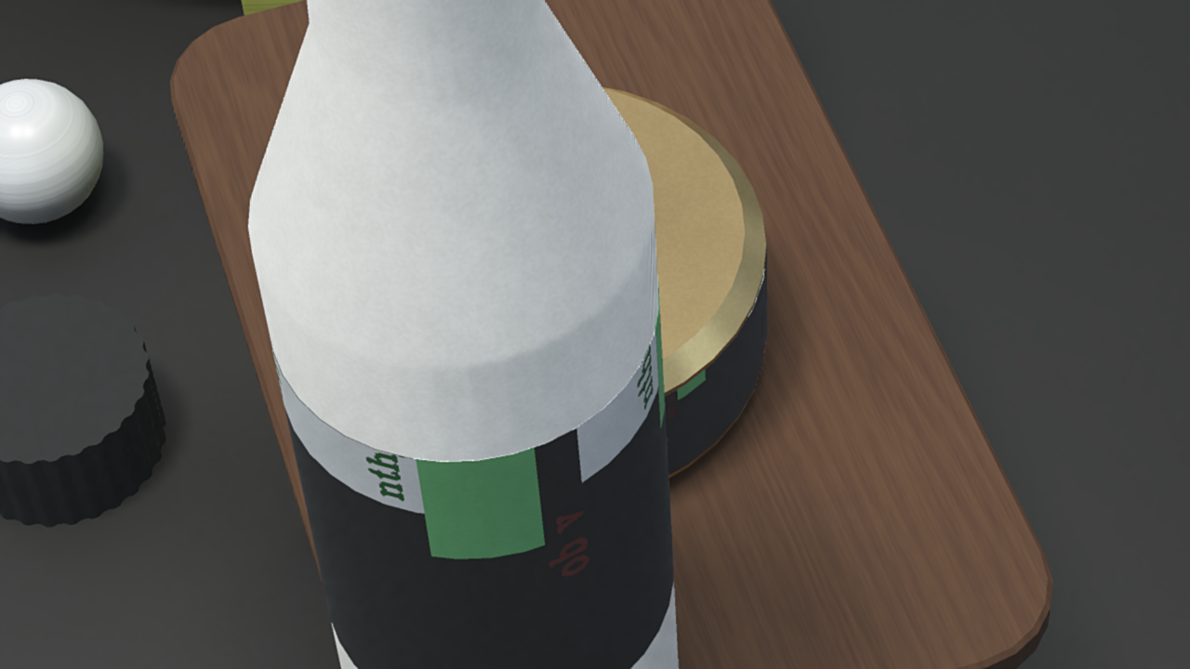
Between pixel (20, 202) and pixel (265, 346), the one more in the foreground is pixel (265, 346).
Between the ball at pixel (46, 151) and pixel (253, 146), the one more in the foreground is pixel (253, 146).
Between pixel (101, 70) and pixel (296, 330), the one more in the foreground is pixel (296, 330).
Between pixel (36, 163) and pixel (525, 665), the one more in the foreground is pixel (525, 665).
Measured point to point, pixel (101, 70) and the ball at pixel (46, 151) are 6.9 cm apart.
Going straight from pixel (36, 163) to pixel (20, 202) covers 1.3 cm.
